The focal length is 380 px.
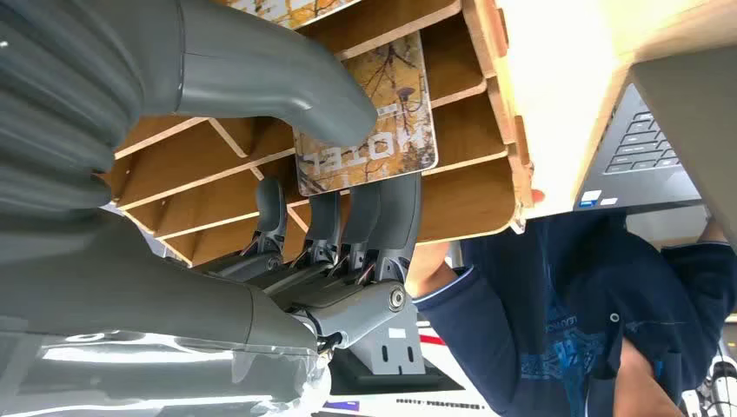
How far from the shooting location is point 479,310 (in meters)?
0.562

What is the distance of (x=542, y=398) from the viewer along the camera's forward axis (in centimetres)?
54.8

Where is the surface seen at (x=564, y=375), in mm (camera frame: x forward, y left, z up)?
(556, -295, -243)

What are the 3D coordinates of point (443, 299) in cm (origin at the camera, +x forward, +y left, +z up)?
(55.2, -11.3, -12.7)

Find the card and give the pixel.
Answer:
(378,133)

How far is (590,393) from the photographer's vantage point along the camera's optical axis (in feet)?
1.802

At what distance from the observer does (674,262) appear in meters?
0.730

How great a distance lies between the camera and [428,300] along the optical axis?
557mm

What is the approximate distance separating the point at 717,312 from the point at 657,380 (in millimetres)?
211

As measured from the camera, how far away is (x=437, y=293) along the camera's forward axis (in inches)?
21.65

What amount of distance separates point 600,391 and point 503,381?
0.465ft

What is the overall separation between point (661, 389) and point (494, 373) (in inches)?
10.36

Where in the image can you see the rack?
[474,131]

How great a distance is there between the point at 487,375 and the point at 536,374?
72 mm

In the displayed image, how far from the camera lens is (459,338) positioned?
0.564m

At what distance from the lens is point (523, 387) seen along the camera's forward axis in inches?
21.74
